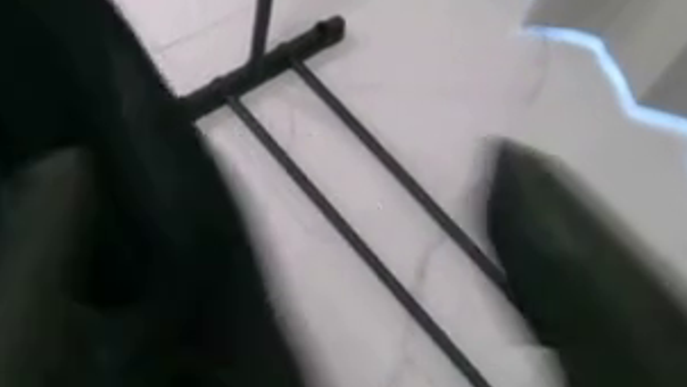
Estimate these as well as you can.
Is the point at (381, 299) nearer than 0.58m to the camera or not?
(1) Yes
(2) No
(2) No
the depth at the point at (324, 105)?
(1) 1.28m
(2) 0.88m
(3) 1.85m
(1) 1.28m
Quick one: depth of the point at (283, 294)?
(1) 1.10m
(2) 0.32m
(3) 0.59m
(1) 1.10m
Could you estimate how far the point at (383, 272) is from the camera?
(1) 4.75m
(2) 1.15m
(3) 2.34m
(2) 1.15m
